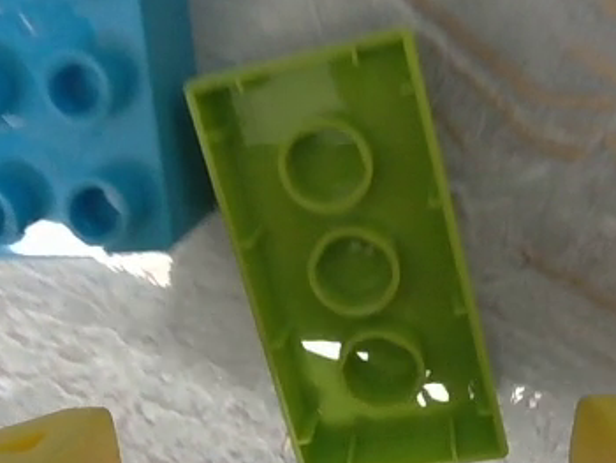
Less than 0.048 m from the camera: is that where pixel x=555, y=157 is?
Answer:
no
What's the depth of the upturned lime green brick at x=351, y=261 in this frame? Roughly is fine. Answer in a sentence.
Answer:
Measured from the camera, the upturned lime green brick at x=351, y=261 is 0.10 m away.
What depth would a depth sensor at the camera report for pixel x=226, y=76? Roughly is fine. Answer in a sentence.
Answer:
By my estimate, pixel x=226, y=76 is 0.09 m from the camera.
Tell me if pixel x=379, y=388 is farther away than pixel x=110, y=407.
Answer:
no
